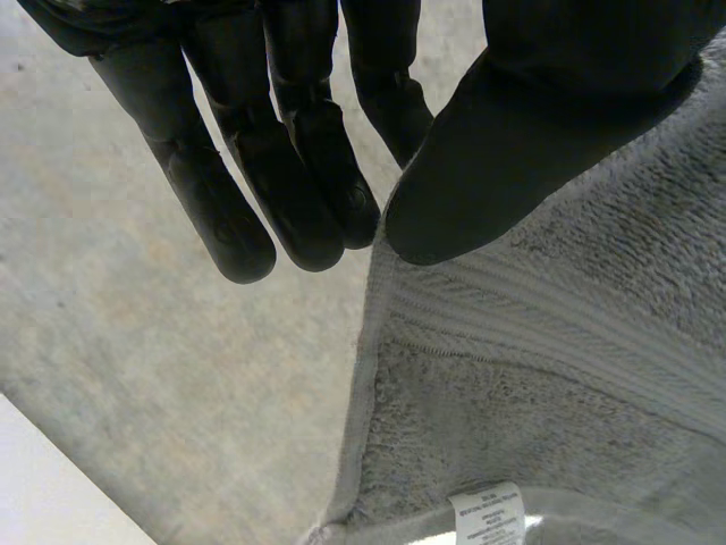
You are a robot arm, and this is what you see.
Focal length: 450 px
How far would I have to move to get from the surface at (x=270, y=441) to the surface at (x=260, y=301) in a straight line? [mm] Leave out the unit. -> 202
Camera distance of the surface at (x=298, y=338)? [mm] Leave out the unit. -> 654
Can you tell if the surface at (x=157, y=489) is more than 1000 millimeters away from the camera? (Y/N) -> N.
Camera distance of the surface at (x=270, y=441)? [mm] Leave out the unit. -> 639
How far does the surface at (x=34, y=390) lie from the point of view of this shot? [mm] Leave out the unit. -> 582
